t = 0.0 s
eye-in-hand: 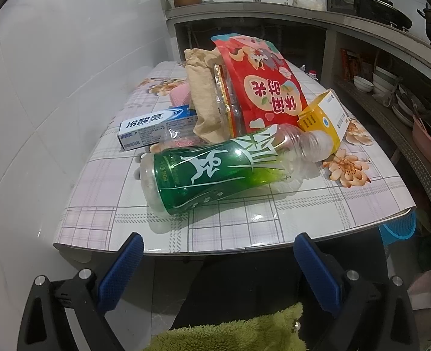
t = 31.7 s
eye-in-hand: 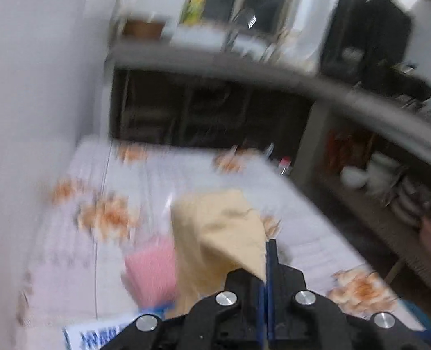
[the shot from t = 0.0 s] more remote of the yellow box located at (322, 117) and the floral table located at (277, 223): The yellow box.
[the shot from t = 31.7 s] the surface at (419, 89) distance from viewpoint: 75.5 centimetres.
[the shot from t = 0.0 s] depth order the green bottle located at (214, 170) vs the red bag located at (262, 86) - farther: The red bag.
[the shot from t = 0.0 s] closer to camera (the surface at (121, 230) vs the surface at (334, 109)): The surface at (121, 230).
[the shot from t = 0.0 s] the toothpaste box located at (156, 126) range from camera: 28.3 centimetres.
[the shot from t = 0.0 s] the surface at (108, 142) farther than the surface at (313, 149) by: 12.1 centimetres.
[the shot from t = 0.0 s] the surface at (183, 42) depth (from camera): 113.5 centimetres.
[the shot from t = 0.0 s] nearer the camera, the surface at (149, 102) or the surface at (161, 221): The surface at (161, 221).
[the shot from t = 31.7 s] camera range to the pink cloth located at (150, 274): 28.3 centimetres.
